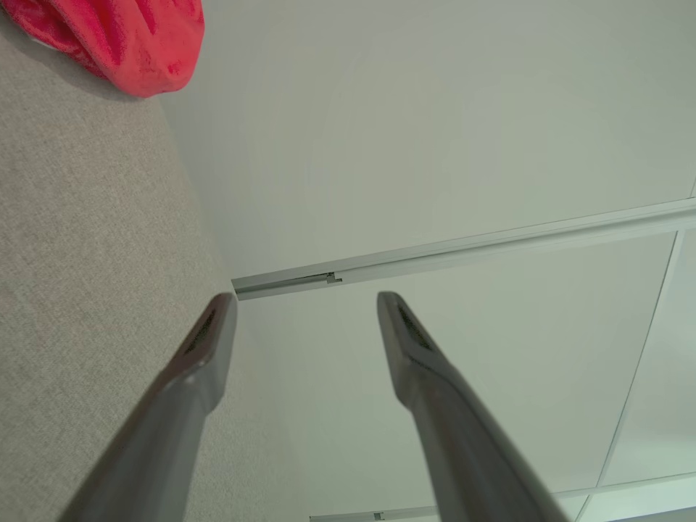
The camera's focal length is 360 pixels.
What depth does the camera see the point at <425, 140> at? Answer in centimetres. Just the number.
69.1
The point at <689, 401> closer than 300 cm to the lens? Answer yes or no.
yes
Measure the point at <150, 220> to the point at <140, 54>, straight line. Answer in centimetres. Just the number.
11.6
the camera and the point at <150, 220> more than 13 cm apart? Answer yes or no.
yes
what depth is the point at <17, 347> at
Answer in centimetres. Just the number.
13.9
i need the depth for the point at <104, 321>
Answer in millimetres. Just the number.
193
